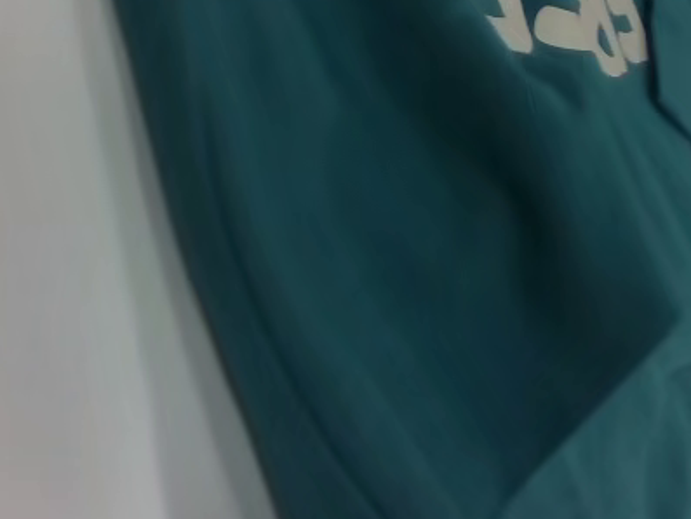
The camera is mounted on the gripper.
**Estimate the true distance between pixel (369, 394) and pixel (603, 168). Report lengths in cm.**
It comes to 7.4 cm.

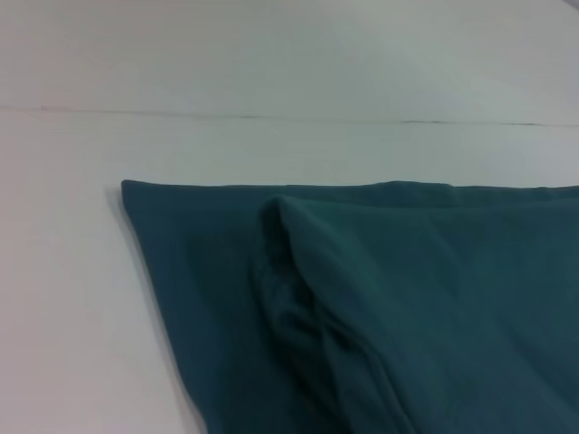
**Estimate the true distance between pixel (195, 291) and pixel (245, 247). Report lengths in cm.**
It comes to 4.2 cm.

